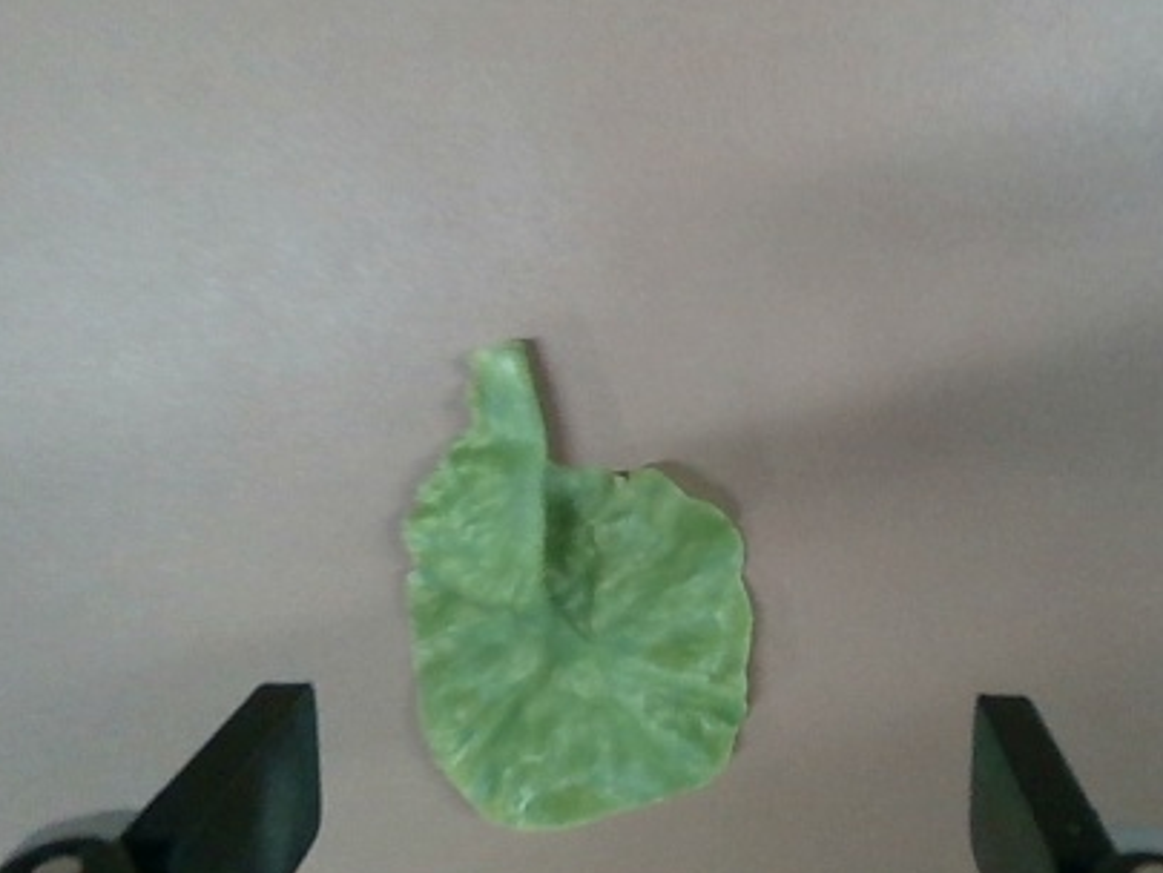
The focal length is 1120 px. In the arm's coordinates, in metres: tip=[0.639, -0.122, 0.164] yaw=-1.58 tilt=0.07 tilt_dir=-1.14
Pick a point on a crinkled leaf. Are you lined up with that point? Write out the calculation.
Crinkled leaf: pixel (578, 595)
Going straight down, the gripper lands at: (650, 508)
Gap right in the image ≈ -0.022 m
Gap up in the image ≈ -0.026 m
Image right, in the arm's axes = (cos(yaw), sin(yaw)) = (cos(-1.58), sin(-1.58)) = (-0.009, -1.000)
Image up, in the arm's axes = (-sin(yaw), cos(yaw)) = (1.000, -0.009)
Move = gap right · image right + gap up · image up = -0.022 · (-0.009, -1.000) + (-0.026) · (1.000, -0.009) = (-0.026, 0.022) m
New position = tip + move = (0.639, -0.122) + (-0.026, 0.022) = (0.613, -0.100) m
Distance to move = √((-0.026)² + 0.022²) = 0.034 m
Lined up (within 0.02 m)? 0.034 ≥ 0.02, so no
